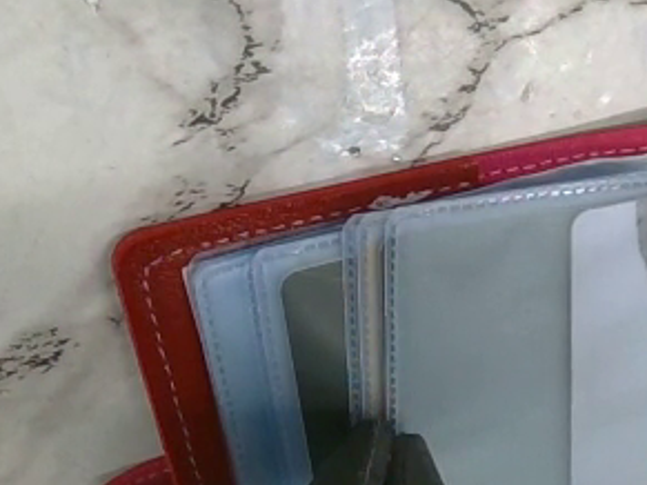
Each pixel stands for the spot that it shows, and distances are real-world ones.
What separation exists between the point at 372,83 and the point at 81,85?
41mm

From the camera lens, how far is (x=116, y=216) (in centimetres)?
12.9

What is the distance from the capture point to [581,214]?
0.139 meters

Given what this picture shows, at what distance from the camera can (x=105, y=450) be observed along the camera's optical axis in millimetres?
144

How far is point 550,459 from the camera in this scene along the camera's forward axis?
15.7cm

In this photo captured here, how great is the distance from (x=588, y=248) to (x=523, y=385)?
1.06 inches

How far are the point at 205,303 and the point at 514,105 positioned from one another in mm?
58

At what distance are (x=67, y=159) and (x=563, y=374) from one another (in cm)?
8.8

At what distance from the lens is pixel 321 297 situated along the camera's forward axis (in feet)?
0.446

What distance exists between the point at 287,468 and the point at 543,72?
7.7cm

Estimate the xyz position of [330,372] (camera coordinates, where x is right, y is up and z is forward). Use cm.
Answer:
(0.1, -2.1, 14.1)

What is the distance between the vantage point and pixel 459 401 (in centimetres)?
14.7

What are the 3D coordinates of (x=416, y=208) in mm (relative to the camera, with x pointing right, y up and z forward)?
(15, 5, 135)

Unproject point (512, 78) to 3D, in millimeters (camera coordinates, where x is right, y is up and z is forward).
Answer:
(30, 26, 139)

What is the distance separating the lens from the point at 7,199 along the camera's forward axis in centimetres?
12.4

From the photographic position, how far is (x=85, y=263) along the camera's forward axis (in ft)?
0.429

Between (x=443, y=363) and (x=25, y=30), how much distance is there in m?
0.078

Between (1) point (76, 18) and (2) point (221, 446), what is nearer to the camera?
(1) point (76, 18)

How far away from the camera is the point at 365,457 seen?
0.400 ft

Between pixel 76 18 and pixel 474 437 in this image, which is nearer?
pixel 76 18
